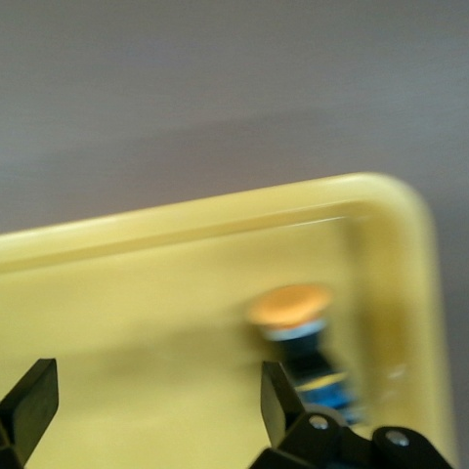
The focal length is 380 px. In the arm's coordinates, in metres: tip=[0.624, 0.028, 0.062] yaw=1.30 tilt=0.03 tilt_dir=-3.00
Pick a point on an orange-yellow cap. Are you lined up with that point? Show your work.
Orange-yellow cap: at (290, 307)
Going straight down, the gripper lands at: (170, 326)
Offset right in the image: about 0.066 m
Offset up in the image: about 0.017 m
Image right, in the arm's axes = (cos(yaw), sin(yaw)) = (cos(1.30), sin(1.30)) = (0.267, 0.964)
Image up, in the arm's axes = (-sin(yaw), cos(yaw)) = (-0.964, 0.267)
Move = offset right * image right + offset up * image up = 0.066 * (0.267, 0.964) + 0.017 * (-0.964, 0.267) = (0.001, 0.068) m
Goal = tip + move = (0.624, 0.028) + (0.001, 0.068) = (0.625, 0.096) m
Length of the move = sqrt(0.001^2 + 0.068^2) = 0.068 m
Lined up (within 0.02 m)? 0.068 >= 0.02, so no
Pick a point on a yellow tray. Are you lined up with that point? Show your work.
Yellow tray: at (137, 298)
Going straight down, the gripper lands at: (170, 326)
Offset right in the image: about -0.019 m
Offset up in the image: about 0.017 m
Image right, in the arm's axes = (cos(yaw), sin(yaw)) = (cos(1.30), sin(1.30)) = (0.267, 0.964)
Image up, in the arm's axes = (-sin(yaw), cos(yaw)) = (-0.964, 0.267)
Move = offset right * image right + offset up * image up = -0.019 * (0.267, 0.964) + 0.017 * (-0.964, 0.267) = (-0.021, -0.014) m
Goal = tip + move = (0.624, 0.028) + (-0.021, -0.014) = (0.603, 0.014) m
Length of the move = sqrt((-0.021)^2 + (-0.014)^2) = 0.025 m
Lined up (within 0.02 m)? 0.025 >= 0.02, so no
